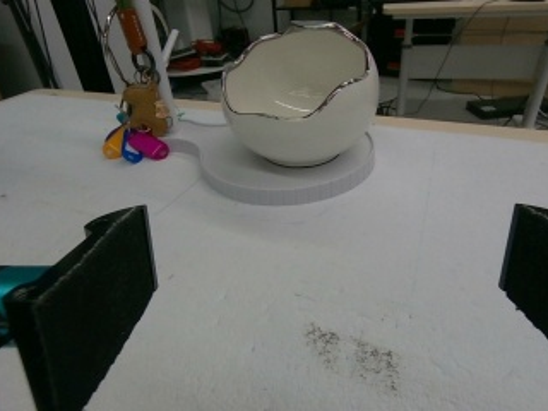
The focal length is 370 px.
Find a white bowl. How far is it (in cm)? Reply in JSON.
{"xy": [302, 79], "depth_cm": 35.7}
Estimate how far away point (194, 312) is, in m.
0.218
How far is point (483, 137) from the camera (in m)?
0.378
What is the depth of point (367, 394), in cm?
17.1
